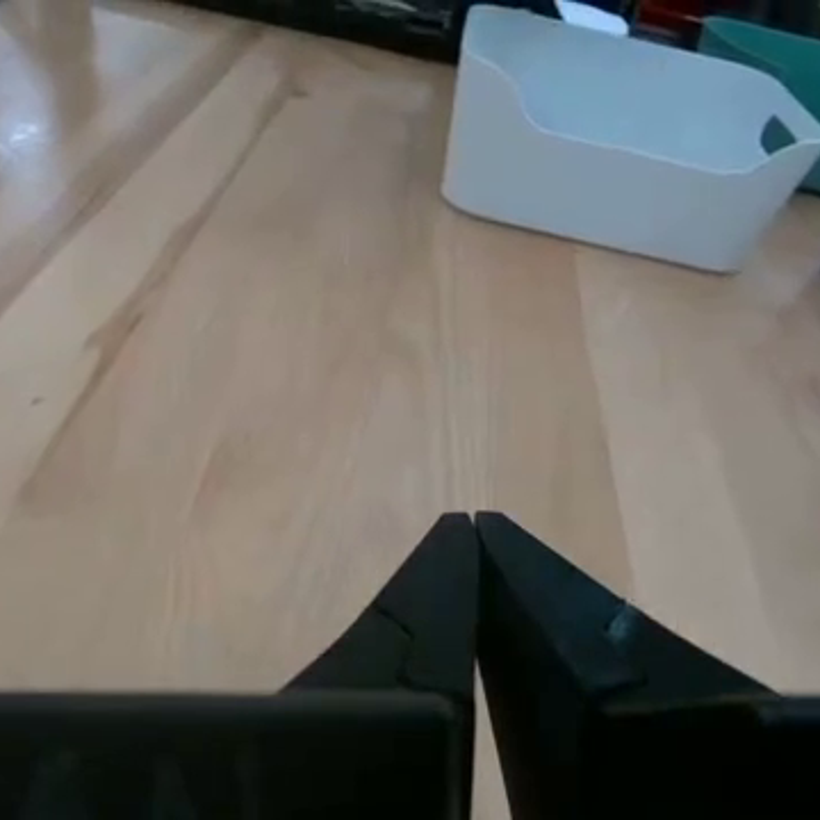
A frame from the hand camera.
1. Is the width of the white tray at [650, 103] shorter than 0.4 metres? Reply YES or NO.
YES
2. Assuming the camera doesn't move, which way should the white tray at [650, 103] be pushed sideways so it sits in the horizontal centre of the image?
Left
